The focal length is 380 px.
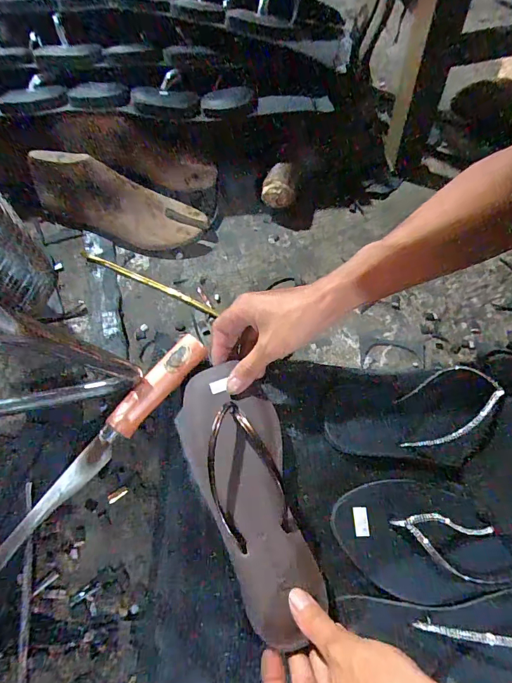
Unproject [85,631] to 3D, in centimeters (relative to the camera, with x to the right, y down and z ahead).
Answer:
(-14.6, 24.9, 32.7)

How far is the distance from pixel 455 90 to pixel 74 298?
586 millimetres

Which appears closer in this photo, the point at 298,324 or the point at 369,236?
the point at 298,324

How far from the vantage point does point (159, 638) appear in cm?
32.1

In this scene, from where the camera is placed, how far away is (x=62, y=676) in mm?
314

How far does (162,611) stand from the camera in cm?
32.9

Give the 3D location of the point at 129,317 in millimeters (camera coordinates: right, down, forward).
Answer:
(-155, -29, 469)

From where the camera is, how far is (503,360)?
17.85 inches

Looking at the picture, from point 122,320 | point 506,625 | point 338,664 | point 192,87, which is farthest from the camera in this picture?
point 192,87

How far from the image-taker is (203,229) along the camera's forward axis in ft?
1.683

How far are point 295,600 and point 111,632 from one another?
164 millimetres

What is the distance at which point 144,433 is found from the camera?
15.55 inches

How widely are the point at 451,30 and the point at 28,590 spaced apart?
0.757m

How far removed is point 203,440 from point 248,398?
59 millimetres

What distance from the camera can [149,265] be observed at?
0.505 m

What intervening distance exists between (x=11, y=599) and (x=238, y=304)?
1.094 ft

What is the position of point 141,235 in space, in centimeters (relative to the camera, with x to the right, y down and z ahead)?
(-14.8, -13.7, 49.4)

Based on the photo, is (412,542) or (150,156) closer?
(412,542)

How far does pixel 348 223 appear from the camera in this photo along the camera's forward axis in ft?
1.804

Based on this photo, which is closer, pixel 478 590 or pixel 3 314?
pixel 478 590

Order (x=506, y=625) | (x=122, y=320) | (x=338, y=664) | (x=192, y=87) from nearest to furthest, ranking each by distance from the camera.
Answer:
(x=338, y=664)
(x=506, y=625)
(x=122, y=320)
(x=192, y=87)

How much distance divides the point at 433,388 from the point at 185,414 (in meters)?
0.271

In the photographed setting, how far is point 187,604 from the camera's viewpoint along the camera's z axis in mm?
327
